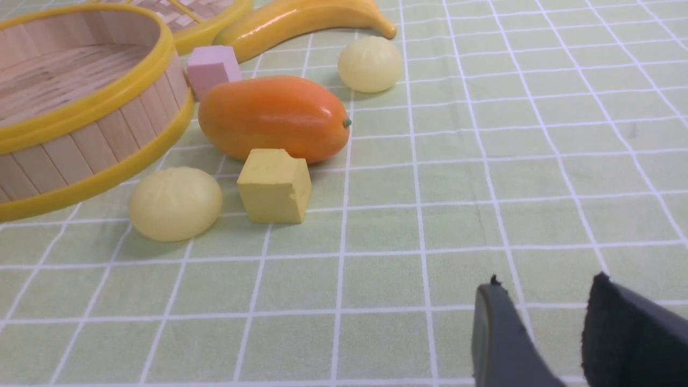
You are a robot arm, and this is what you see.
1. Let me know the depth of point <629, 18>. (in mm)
465 millimeters
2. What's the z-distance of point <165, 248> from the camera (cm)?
31.4 centimeters
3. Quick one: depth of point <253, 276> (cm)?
28.9 centimeters
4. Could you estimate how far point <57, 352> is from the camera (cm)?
26.8 centimeters
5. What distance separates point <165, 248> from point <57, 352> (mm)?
81 millimeters
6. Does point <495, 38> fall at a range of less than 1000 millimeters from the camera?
yep
